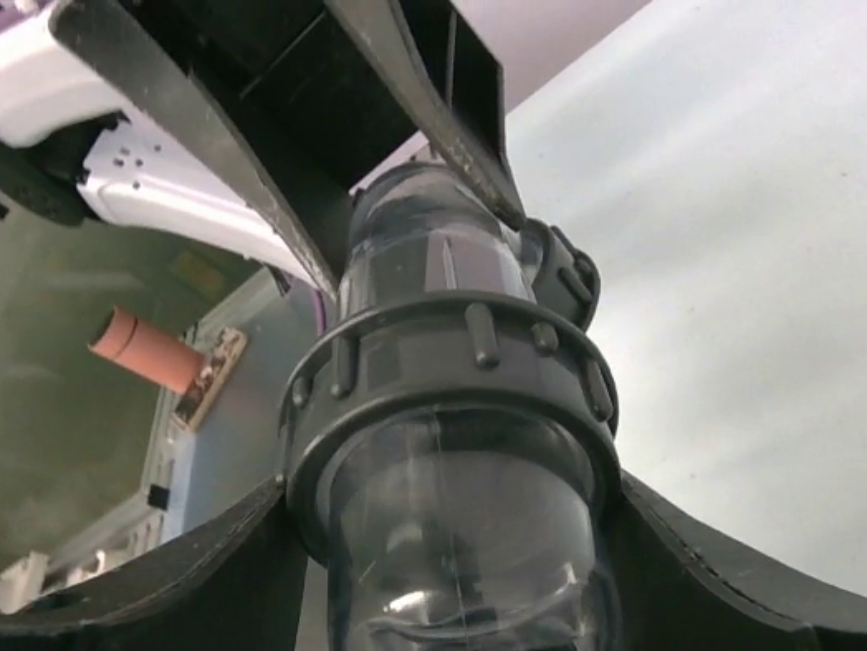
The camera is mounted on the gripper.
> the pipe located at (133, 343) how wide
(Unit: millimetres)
62
